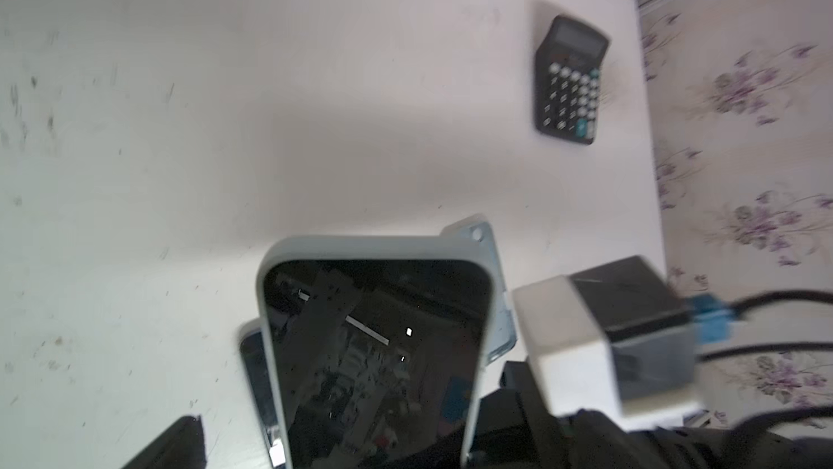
Could you tell me the side and height adjustment to line the gripper up with the phone located at <374, 309>, in centimetres? A rough figure will do. Format: JSON Use signs: + is right and down. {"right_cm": 0, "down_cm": -1}
What depth does the camera see the phone located at <374, 309> at, in centimetres? A rough figure will do. Format: JSON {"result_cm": 12}
